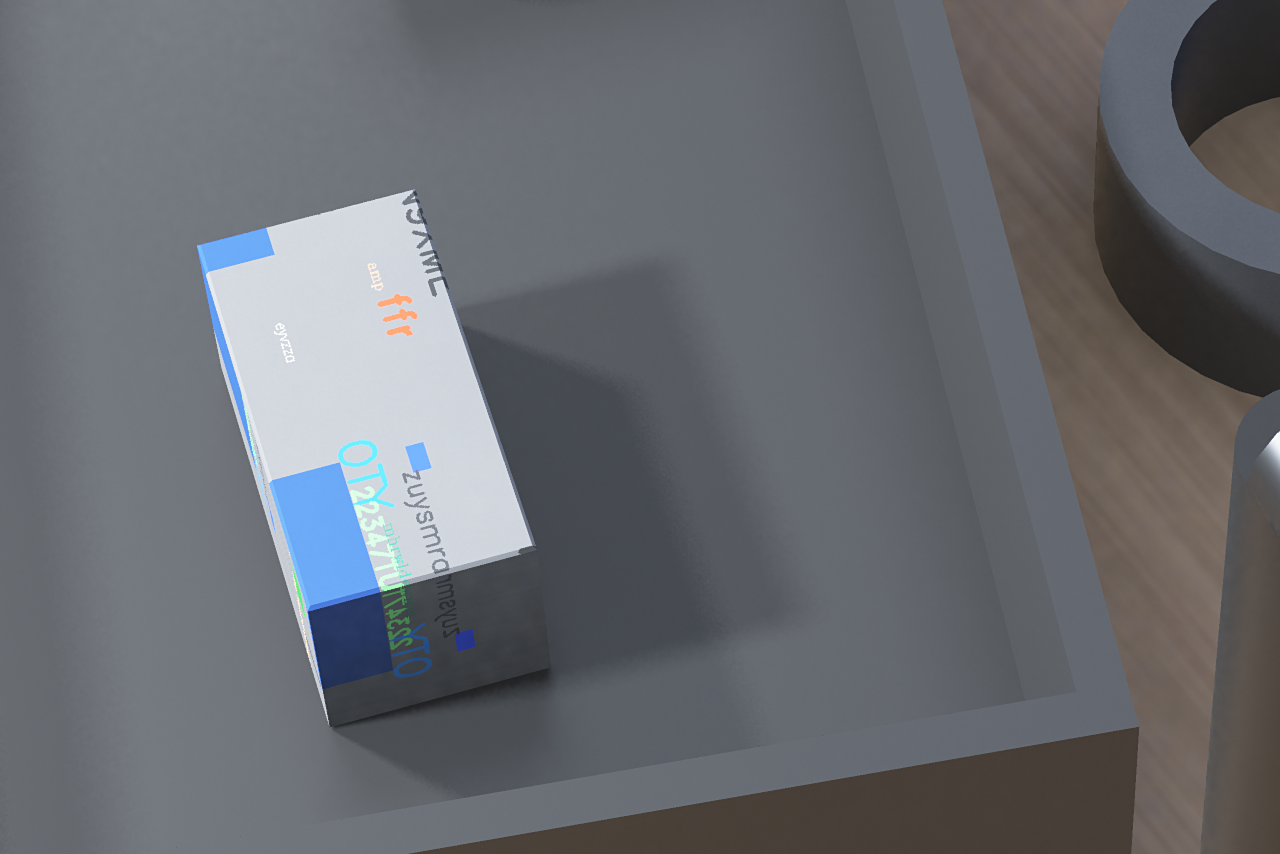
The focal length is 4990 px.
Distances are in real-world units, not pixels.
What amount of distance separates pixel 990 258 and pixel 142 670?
21.1cm

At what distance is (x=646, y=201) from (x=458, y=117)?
0.173 ft

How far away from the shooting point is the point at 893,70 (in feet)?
3.756

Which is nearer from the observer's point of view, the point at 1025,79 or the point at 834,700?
the point at 834,700

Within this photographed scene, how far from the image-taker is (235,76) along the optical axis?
121.2cm

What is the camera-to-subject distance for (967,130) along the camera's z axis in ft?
3.610

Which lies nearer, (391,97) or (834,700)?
(834,700)

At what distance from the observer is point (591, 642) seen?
111.4cm

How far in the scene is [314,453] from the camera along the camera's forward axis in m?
1.087

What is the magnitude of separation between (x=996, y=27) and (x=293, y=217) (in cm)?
17.8

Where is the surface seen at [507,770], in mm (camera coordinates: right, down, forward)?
(-29, 75, 1096)

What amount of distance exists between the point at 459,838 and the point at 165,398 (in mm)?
194

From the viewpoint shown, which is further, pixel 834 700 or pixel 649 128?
pixel 649 128

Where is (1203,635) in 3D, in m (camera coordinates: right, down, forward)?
(0.125, 0.046, 1.110)

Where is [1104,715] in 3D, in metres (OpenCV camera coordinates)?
(0.094, 0.059, 1.012)

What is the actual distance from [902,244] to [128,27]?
0.201 m

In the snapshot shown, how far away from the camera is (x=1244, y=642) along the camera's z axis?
0.810 m

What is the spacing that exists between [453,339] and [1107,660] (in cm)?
17.4

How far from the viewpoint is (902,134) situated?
1.148 m

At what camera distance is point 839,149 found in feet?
3.906

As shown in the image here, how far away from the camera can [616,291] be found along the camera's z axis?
1.169 m
